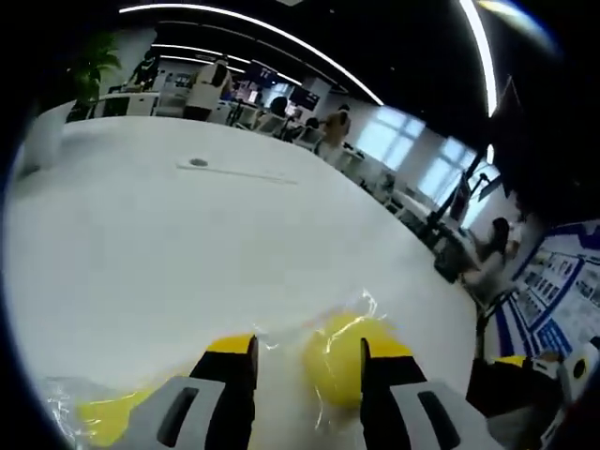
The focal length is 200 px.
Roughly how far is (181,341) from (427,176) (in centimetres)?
478.2

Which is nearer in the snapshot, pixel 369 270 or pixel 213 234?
pixel 213 234

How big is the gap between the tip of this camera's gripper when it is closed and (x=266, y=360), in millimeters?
51

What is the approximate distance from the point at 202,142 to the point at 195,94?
210.4 cm

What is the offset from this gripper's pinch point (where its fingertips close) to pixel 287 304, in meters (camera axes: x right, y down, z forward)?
(-0.020, 0.007, 0.064)

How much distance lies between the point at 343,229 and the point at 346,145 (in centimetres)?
437.9

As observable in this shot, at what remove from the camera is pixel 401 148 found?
4038 mm

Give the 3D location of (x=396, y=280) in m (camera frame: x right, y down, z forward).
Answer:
(0.154, 0.064, 0.334)

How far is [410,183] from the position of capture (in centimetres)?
400.0

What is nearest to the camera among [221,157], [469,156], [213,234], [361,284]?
[213,234]

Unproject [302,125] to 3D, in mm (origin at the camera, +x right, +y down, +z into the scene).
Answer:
(-141, -1997, 2869)

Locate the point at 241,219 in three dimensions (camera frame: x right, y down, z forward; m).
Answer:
(-0.094, -0.035, 0.258)

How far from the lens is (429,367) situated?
19.4 centimetres

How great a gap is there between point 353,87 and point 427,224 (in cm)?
560.9

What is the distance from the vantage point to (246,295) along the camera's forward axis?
17.2cm

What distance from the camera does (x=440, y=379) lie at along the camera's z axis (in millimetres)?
183

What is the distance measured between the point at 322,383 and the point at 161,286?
15.6 centimetres

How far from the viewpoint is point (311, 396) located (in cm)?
12.3

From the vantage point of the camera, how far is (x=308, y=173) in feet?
2.007

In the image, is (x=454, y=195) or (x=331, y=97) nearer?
(x=454, y=195)

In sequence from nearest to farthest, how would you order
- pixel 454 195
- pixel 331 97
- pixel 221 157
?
pixel 221 157
pixel 454 195
pixel 331 97

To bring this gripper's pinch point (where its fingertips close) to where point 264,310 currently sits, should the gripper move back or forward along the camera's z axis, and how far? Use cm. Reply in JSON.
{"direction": "forward", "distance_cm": 4.5}

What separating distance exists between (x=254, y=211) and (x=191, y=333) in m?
0.207

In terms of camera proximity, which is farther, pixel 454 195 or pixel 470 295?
pixel 454 195

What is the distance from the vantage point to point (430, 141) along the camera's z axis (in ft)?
11.592

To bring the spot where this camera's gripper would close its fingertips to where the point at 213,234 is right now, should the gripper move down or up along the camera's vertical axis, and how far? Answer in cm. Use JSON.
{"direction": "up", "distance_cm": 6.3}

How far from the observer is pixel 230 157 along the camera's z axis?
42.6cm
